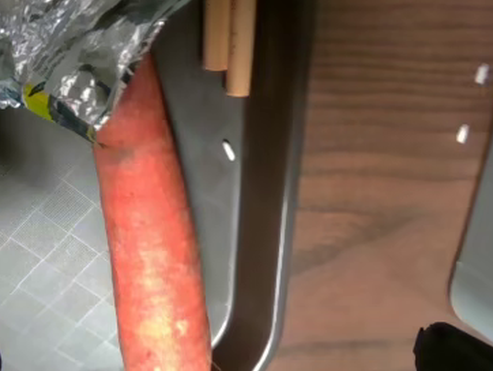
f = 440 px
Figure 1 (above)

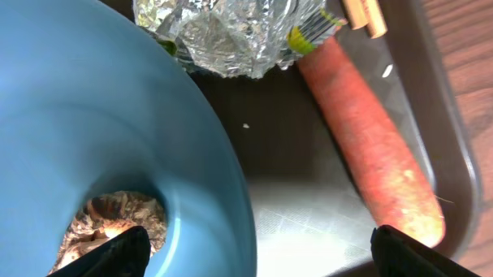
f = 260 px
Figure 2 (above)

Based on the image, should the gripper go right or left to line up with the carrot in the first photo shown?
left
